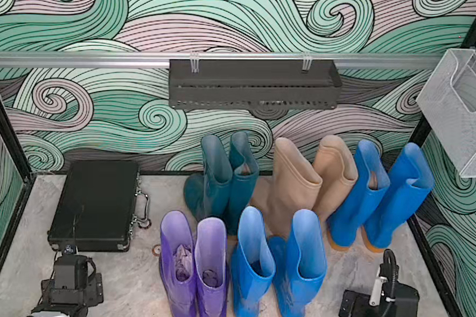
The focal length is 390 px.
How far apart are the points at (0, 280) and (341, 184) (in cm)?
86.6
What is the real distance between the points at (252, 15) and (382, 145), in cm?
59.5
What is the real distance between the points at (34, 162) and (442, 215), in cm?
121.4
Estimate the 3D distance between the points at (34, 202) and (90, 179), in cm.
18.4
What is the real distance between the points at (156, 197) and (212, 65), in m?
0.416
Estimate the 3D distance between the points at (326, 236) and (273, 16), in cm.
57.6
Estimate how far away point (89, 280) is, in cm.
84.5
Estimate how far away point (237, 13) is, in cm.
89.9
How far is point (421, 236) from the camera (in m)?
1.146
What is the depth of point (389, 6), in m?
0.892
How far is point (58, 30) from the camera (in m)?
0.944
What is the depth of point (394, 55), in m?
0.979
